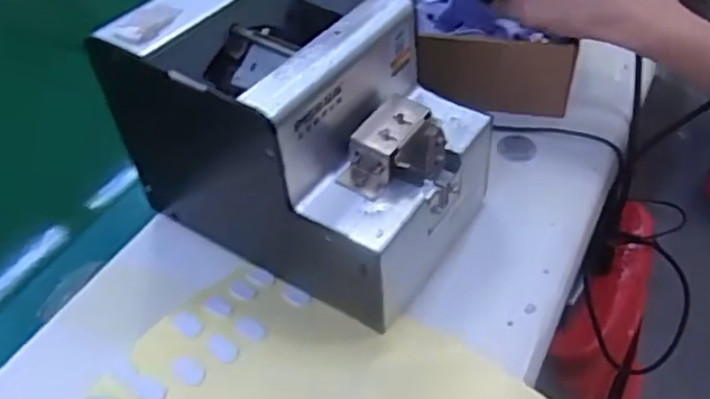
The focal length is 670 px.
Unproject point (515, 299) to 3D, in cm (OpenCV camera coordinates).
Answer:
(10.0, 6.2, 41.0)

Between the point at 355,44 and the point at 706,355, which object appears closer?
the point at 355,44

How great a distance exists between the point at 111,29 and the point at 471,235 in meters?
0.243

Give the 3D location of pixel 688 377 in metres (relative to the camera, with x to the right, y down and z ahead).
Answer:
(0.594, 0.321, 1.146)

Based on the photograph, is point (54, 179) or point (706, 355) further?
point (706, 355)

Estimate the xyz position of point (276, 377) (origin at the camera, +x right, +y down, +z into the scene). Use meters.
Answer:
(-0.037, 0.092, 0.380)

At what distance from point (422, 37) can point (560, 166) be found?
139 millimetres

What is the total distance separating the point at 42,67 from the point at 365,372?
0.516 meters

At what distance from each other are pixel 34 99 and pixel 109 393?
0.448 m

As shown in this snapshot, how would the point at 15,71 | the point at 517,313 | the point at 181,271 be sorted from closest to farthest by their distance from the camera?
the point at 517,313 → the point at 181,271 → the point at 15,71

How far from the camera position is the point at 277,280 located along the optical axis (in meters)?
0.428

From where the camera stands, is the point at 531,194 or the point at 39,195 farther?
the point at 39,195

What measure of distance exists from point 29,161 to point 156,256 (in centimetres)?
37.8

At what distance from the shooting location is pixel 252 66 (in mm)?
389

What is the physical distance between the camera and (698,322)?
3.972ft

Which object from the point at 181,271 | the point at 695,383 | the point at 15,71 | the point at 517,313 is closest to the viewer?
the point at 517,313

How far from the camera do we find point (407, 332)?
15.67 inches

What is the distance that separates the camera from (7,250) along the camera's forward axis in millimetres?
802

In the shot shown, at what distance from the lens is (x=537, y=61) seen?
1.578 feet

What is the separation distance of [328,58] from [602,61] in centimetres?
30.4

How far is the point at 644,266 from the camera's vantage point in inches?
30.29

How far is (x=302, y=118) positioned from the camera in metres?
0.338

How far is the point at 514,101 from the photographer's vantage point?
516 millimetres
